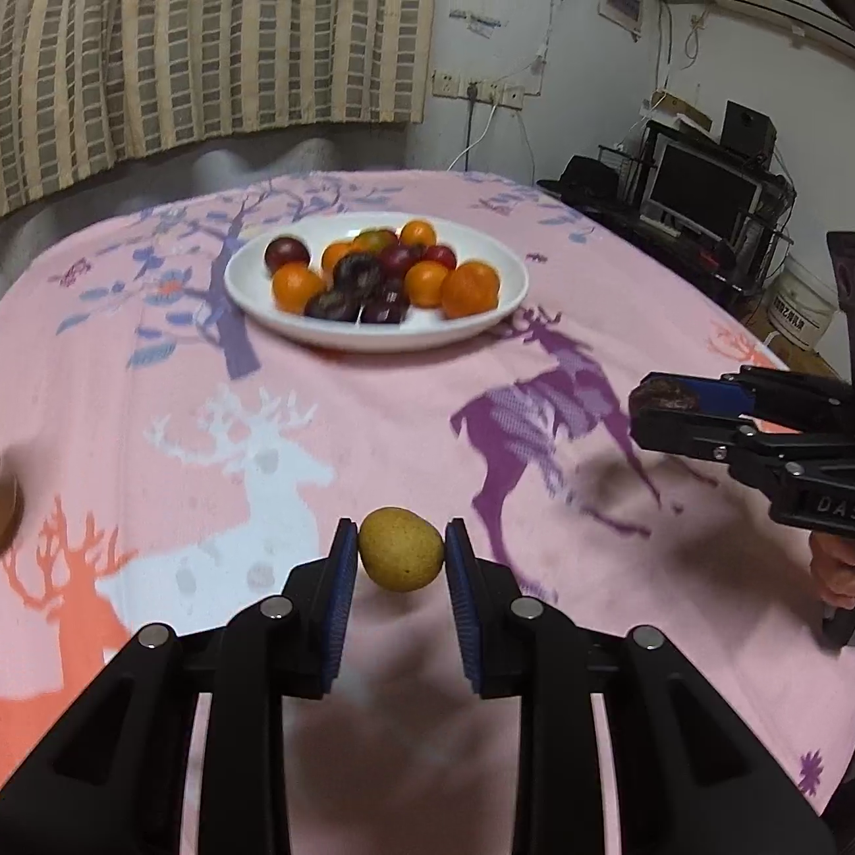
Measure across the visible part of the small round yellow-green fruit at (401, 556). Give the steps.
Physical size ≈ 2.6 cm
Endpoints: (401, 508), (401, 592)
Apparent size = 592 - 508 = 84 px
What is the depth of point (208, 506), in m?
0.185
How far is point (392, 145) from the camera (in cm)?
96.5
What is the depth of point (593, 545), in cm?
18.4
